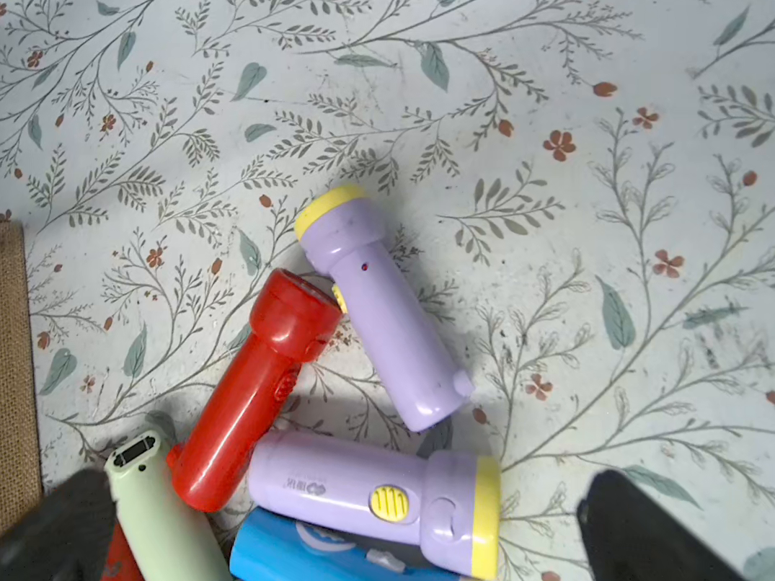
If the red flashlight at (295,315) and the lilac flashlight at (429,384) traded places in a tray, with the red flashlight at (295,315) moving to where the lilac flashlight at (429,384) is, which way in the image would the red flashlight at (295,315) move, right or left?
right
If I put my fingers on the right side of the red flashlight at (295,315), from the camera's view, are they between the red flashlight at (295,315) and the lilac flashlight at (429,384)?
yes
